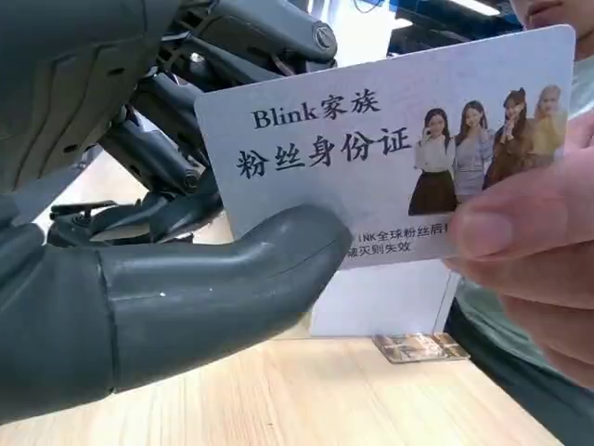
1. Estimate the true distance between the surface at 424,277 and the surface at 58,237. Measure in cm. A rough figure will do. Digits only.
50
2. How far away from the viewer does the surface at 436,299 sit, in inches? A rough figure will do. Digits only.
22
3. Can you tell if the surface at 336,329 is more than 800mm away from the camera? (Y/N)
N
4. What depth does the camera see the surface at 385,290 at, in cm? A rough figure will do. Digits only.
51
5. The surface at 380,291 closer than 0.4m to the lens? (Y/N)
N
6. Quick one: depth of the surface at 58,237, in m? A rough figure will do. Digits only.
0.56
